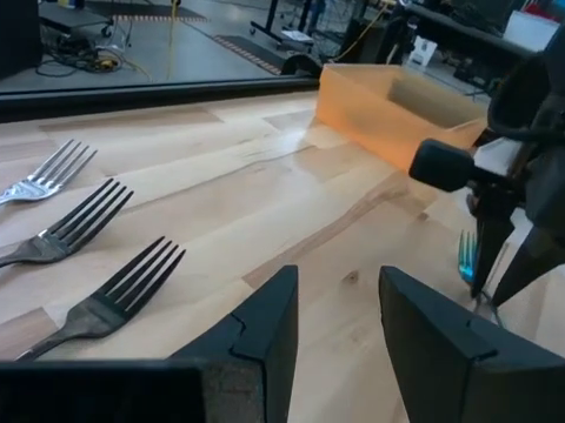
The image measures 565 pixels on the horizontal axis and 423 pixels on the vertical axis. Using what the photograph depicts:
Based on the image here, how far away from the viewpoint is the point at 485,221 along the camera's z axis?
0.854 feet

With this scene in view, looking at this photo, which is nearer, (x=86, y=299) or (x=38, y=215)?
(x=86, y=299)

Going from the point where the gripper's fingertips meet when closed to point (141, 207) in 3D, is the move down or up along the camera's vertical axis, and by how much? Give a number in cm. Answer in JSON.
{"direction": "up", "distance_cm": 2.3}

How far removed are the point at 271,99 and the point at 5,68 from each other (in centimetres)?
230.9

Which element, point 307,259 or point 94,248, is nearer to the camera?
point 94,248

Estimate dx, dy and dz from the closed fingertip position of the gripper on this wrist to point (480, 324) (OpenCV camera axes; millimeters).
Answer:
(20, 1, -40)

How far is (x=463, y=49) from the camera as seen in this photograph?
976 millimetres

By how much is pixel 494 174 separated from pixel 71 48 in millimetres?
3164

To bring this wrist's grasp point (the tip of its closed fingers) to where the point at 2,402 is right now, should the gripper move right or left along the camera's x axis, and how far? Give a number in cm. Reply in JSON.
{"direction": "left", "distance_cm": 4.3}

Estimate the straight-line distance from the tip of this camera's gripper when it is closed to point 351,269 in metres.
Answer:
0.178

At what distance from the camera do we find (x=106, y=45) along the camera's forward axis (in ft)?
9.826

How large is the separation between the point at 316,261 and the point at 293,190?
0.091m

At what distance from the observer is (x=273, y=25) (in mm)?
4845

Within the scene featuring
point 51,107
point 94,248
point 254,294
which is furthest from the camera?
point 51,107

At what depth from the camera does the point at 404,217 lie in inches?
14.30

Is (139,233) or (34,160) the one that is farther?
(34,160)

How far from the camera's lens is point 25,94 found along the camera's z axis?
0.324 m

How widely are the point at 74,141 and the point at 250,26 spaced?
498.3 cm

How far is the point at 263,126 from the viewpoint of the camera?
44.5 centimetres

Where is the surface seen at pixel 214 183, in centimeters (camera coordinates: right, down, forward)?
(-5.6, -2.3, 32.4)

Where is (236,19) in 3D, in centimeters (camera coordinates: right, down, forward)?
(-57.8, -242.3, 484.7)

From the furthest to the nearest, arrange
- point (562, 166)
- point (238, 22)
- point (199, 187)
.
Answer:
point (238, 22) → point (199, 187) → point (562, 166)

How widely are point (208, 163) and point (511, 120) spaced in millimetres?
244

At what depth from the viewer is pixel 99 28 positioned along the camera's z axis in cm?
313.1

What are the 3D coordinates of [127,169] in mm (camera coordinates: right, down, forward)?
(-121, -33, 308)

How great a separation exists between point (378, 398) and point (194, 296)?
0.383 ft

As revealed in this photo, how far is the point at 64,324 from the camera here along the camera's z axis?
0.189 m
